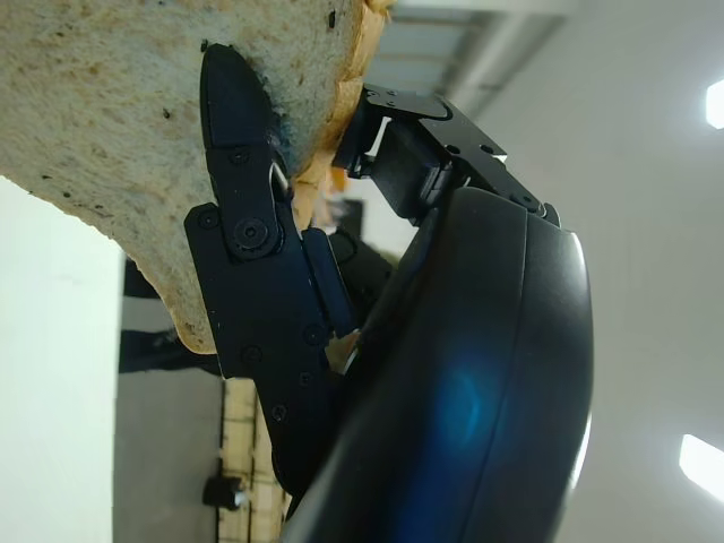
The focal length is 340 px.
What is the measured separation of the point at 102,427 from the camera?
522 mm

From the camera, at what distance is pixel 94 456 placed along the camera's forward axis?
1.658 ft

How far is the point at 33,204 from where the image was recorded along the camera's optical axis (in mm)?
387

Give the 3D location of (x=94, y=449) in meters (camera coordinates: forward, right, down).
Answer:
(0.504, -0.387, 0.273)

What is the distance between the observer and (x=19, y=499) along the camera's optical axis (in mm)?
374

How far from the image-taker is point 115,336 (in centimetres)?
54.0

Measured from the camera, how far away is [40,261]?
1.311 ft

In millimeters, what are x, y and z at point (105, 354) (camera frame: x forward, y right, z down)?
(520, -378, 134)

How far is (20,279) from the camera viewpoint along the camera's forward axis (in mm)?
376

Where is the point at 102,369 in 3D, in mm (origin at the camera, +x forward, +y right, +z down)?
(516, -381, 155)

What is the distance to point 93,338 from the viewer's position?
49.2 centimetres

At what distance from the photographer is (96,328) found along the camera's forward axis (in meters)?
0.499
